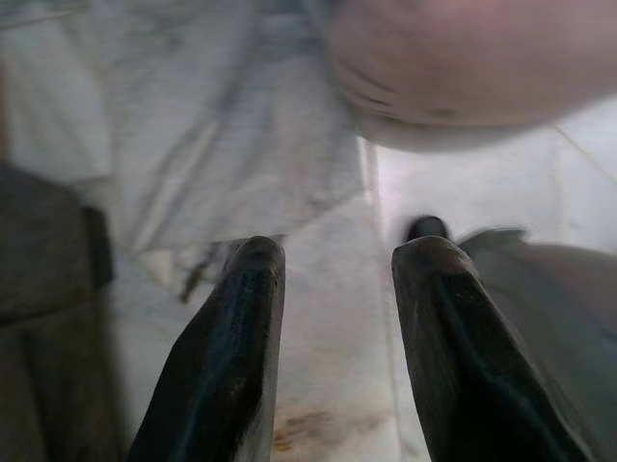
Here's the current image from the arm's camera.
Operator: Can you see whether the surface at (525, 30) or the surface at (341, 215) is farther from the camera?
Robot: surface at (341, 215)
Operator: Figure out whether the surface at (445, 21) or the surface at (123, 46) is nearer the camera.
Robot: surface at (445, 21)
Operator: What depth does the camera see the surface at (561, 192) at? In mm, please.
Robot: 587
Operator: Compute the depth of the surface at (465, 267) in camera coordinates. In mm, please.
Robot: 76
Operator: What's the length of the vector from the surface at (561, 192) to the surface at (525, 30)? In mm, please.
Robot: 347
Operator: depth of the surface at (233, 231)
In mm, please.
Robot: 647
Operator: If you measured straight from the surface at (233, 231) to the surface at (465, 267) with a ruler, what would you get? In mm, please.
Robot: 593
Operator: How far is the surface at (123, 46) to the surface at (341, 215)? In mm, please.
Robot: 543
